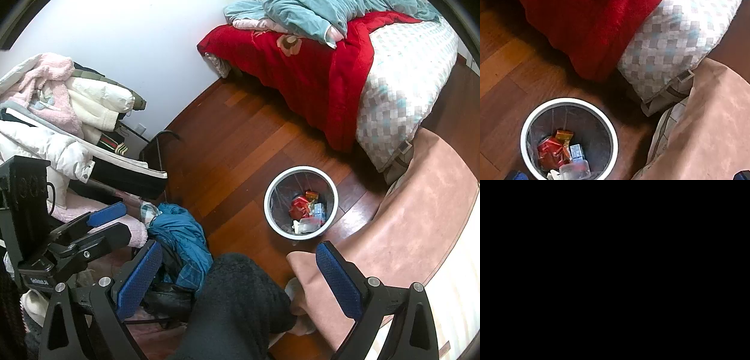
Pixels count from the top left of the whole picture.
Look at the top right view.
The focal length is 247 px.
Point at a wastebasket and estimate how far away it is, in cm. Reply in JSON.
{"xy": [525, 149], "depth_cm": 52.8}
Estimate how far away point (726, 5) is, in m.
0.785
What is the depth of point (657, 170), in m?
0.532
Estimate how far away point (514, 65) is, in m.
0.897
